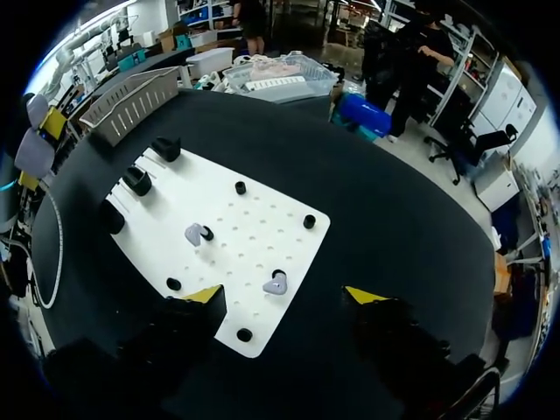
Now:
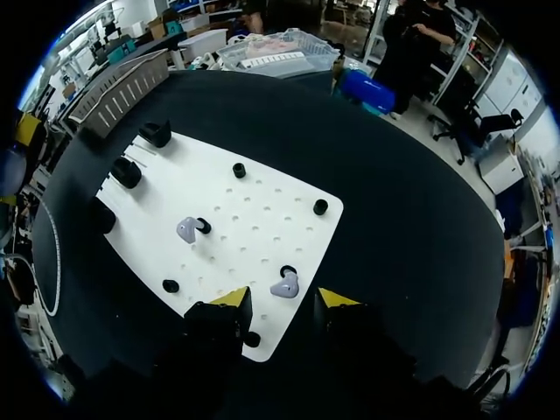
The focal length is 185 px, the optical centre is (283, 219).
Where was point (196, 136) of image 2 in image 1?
[203, 154]
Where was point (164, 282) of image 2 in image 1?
[168, 280]
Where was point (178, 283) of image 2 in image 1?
[181, 282]
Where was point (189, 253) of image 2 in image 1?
[192, 256]
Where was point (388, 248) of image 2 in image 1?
[371, 259]
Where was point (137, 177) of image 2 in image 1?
[148, 186]
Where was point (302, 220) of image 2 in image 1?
[293, 232]
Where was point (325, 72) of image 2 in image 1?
[323, 96]
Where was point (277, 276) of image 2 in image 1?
[269, 279]
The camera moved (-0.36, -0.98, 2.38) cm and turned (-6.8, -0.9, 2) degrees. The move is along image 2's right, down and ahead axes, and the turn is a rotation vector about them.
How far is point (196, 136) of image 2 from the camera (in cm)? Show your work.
Same point in image 1: (203, 154)
Lens distortion: too large to triangulate
Depth ≈ 19.6 cm
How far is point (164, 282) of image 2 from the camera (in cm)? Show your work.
Same point in image 1: (168, 280)
Lens distortion: too large to triangulate
Depth ≈ 12.2 cm
